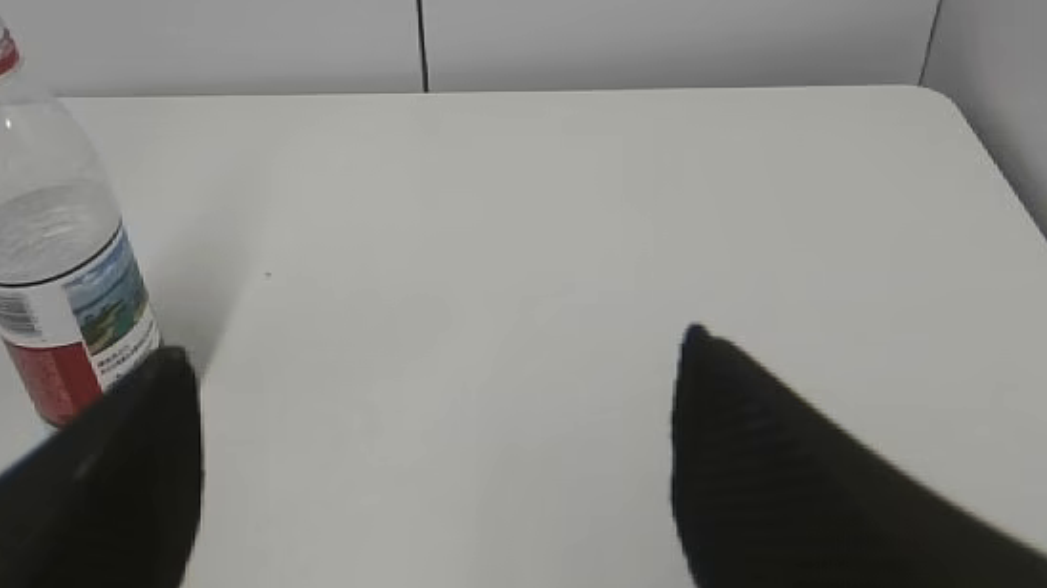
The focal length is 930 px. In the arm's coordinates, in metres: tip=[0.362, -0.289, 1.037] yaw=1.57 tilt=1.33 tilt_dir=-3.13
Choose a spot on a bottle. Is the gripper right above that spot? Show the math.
Bottle: at (33, 216)
Spot straight below the gripper: below the image
Gap right in the image ≈ -0.164 m
Gap up in the image ≈ 0.220 m
Image right, in the arm's axes = (cos(yaw), sin(yaw)) = (cos(1.57), sin(1.57)) = (0.001, 1.000)
Image up, in the arm's axes = (-sin(yaw), cos(yaw)) = (-1.000, 0.001)
Move = gap right × image right + gap up × image up = -0.164 × (0.001, 1.000) + 0.220 × (-1.000, 0.001) = (-0.220, -0.164) m
New position = tip + move = (0.362, -0.289) + (-0.220, -0.164) = (0.142, -0.453) m
Length of the move = √((-0.220)² + (-0.164)²) = 0.274 m
Lined up (within 0.02 m)? 0.274 ≥ 0.02, so no
